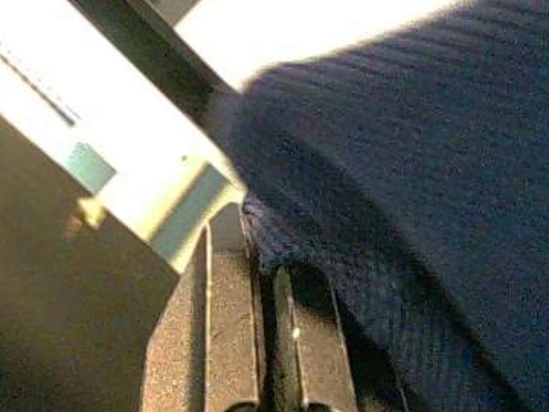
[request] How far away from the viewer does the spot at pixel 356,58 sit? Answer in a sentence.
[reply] In camera coordinates, the spot at pixel 356,58 has a depth of 6.6 centimeters.
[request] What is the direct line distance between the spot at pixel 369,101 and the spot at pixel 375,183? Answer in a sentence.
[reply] The actual distance between the spot at pixel 369,101 and the spot at pixel 375,183 is close to 0.9 centimeters.
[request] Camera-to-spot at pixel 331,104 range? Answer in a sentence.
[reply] The picture puts the spot at pixel 331,104 at a depth of 6.7 centimeters.
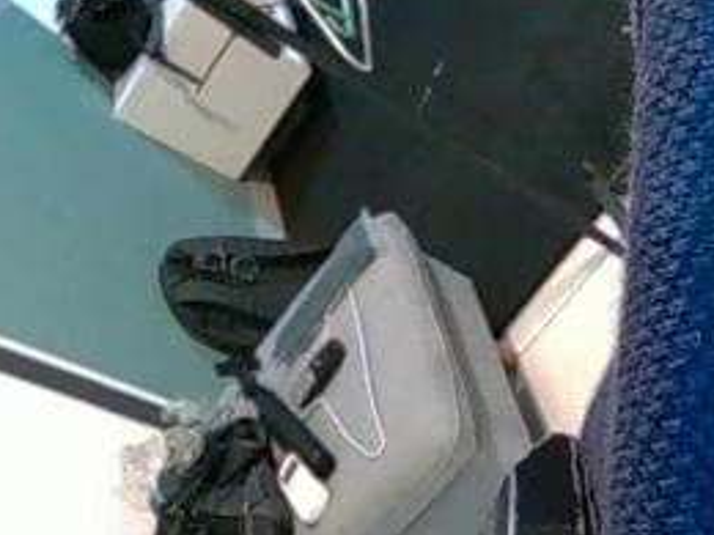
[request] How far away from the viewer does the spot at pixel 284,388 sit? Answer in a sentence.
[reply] In camera coordinates, the spot at pixel 284,388 has a depth of 151.0 centimeters.
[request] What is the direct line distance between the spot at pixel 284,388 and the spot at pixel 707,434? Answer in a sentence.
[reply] The actual distance between the spot at pixel 284,388 and the spot at pixel 707,434 is close to 145.6 centimeters.
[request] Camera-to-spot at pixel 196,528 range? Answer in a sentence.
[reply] The picture puts the spot at pixel 196,528 at a depth of 136.9 centimeters.
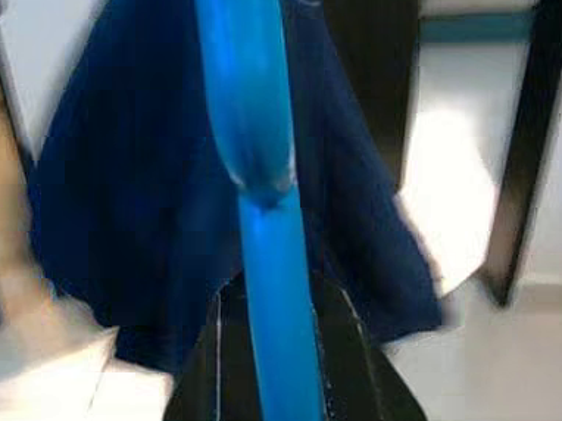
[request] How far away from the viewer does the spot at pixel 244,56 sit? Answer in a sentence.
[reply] In camera coordinates, the spot at pixel 244,56 has a depth of 6.0 centimeters.
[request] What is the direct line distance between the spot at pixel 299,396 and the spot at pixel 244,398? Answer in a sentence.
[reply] The actual distance between the spot at pixel 299,396 and the spot at pixel 244,398 is close to 1.0 centimeters.
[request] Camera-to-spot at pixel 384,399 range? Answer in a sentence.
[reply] The picture puts the spot at pixel 384,399 at a depth of 7.4 centimeters.
